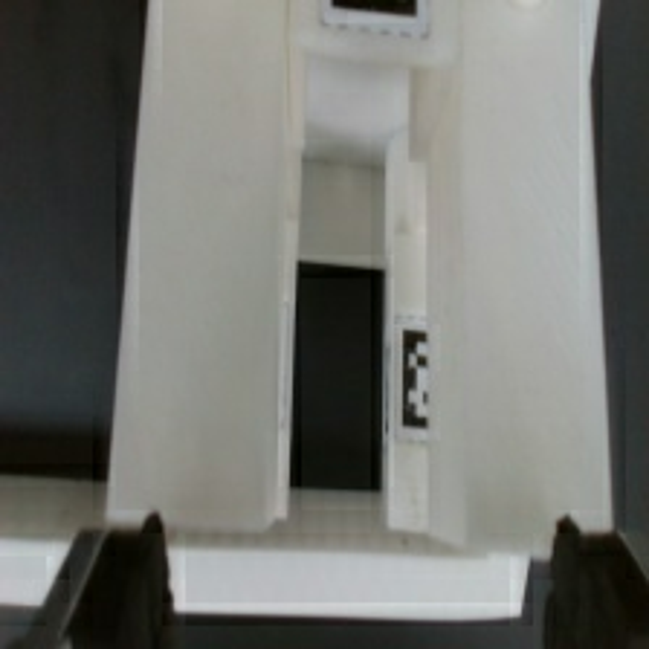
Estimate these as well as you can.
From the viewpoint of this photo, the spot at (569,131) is 10.6 cm away.
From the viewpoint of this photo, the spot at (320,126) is 18.0 cm away.
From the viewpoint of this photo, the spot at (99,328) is 21.7 cm away.
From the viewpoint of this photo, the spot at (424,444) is 16.0 cm away.
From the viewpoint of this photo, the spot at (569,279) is 10.5 cm away.
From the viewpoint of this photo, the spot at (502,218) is 10.7 cm away.
